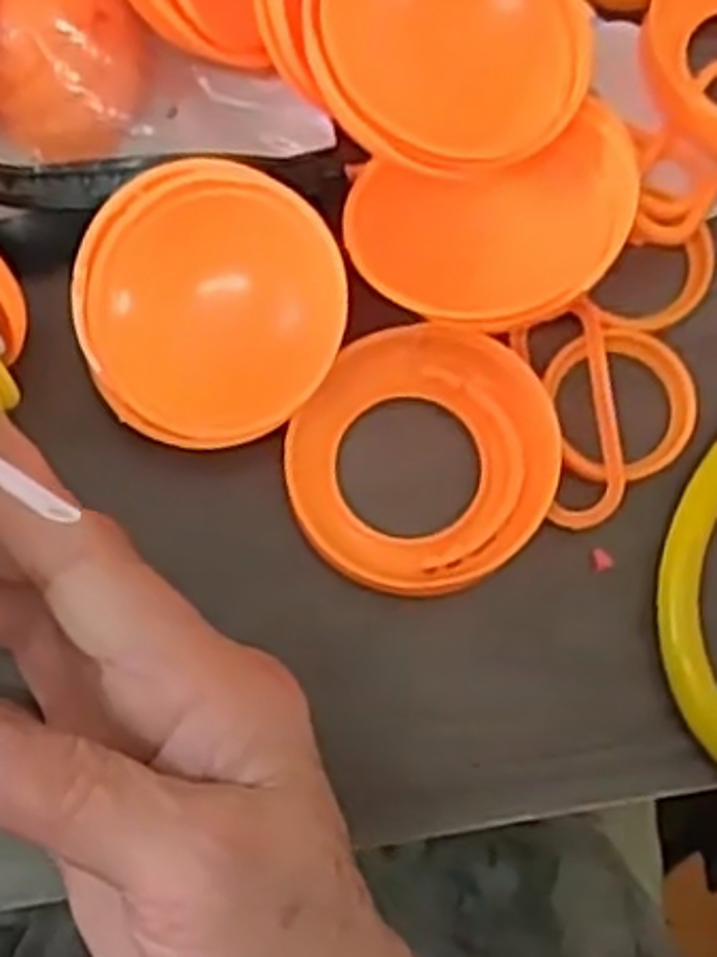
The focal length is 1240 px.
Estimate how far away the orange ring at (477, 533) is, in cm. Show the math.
Edges: (283, 459), (562, 459)
True size ≈ 6.2 cm
Size in pixels = 562 − 283 = 279 px
Depth = focal length × true size ÷ size in pixels = 1240 × 6.2 ÷ 279 = 27.6 cm
